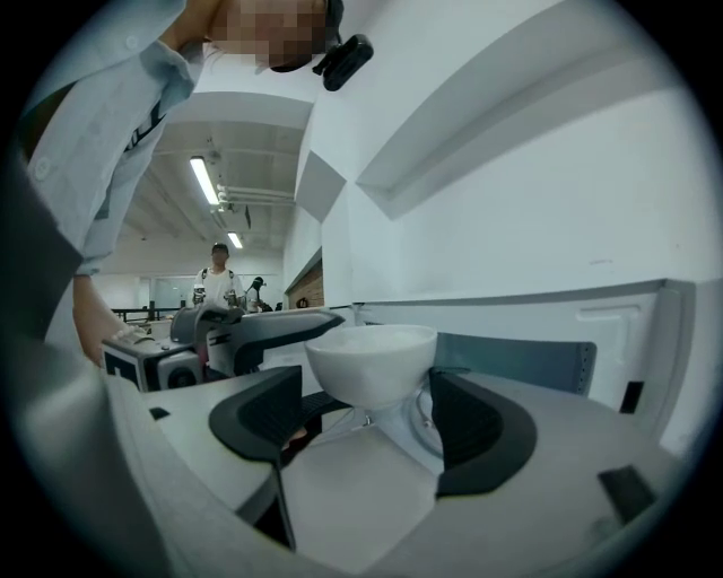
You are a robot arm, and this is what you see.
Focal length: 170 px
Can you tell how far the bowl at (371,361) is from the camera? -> 8.4 cm
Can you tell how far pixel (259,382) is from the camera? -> 6.3 cm
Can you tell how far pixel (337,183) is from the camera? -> 62.4 cm
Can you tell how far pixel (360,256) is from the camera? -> 57.3 cm
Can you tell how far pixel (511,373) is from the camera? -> 25.9 cm
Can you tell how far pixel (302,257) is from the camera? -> 183.4 cm
